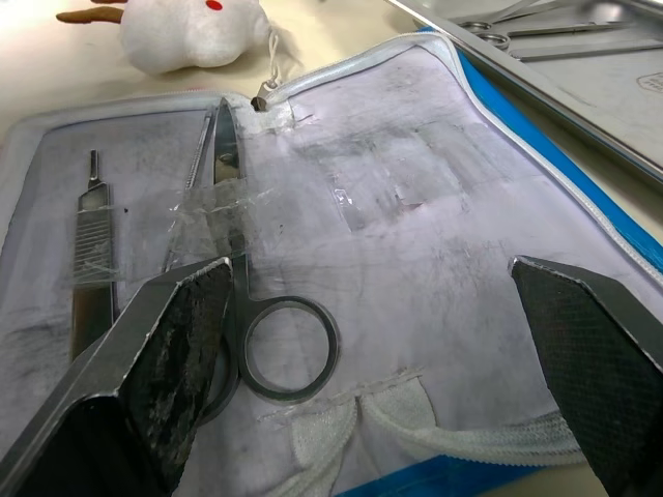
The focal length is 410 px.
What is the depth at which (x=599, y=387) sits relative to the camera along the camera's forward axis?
0.06 metres

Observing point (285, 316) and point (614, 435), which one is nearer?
point (614, 435)

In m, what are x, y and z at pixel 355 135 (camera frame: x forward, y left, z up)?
(0.144, -0.008, 0.039)

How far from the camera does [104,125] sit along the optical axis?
0.15 meters

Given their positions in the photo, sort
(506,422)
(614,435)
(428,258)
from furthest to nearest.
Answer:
(428,258) > (506,422) > (614,435)

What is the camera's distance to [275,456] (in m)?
0.08

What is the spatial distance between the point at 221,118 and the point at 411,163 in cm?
7.3

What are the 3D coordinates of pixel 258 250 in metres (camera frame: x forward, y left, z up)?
(0.112, 0.020, -0.001)

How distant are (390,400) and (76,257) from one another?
90 millimetres

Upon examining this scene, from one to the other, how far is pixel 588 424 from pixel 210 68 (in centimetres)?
20.5

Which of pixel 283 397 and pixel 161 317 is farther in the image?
pixel 283 397

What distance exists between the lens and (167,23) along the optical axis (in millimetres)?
192

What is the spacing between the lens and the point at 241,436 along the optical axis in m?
0.08

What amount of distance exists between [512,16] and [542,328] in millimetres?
214

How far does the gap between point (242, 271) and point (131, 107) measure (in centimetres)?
9.7

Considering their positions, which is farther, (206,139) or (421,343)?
(206,139)

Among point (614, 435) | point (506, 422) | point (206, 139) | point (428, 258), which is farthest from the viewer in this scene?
point (206, 139)

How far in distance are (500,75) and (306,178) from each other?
0.10m

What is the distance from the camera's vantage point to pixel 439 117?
0.15m

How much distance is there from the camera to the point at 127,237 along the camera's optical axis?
0.12m

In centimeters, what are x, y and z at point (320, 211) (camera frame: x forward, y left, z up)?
(12.0, 0.3, 1.0)

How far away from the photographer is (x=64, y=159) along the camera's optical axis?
0.14 m

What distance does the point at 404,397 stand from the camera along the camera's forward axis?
0.282ft
